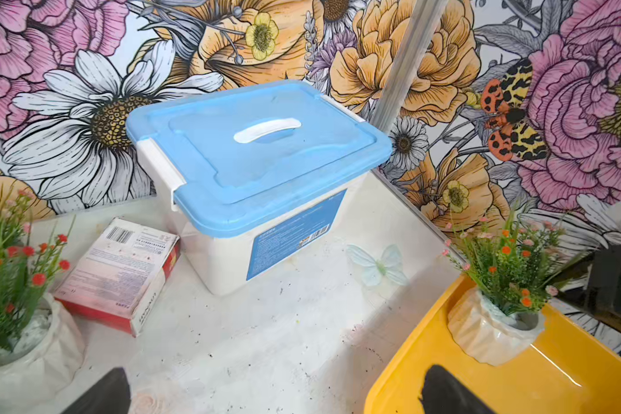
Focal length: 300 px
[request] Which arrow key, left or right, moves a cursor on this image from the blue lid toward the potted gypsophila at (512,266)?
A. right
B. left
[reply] A
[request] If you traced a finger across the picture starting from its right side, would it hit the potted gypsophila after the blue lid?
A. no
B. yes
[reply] A
